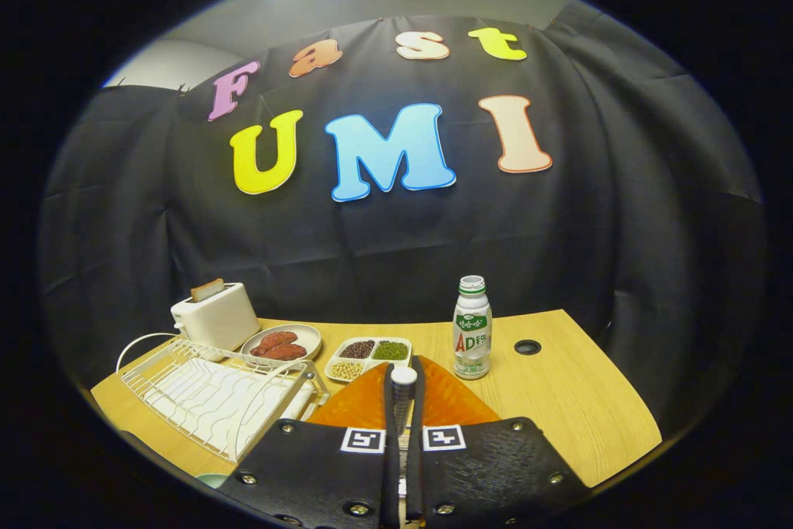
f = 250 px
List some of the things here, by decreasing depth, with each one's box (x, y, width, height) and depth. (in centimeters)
yellow letter U: [230, 110, 73, 85]; 64.9 cm
blue letter M: [325, 104, 131, 98]; 59.5 cm
round plate: [241, 324, 81, 43]; 55.1 cm
reddish-brown food: [251, 331, 46, 25]; 51.0 cm
white toaster: [171, 283, 90, 78]; 47.7 cm
reddish-brown food: [261, 343, 45, 17]; 46.5 cm
bread slice: [191, 278, 33, 25]; 45.4 cm
white plastic bottle: [454, 275, 38, 105]; 33.1 cm

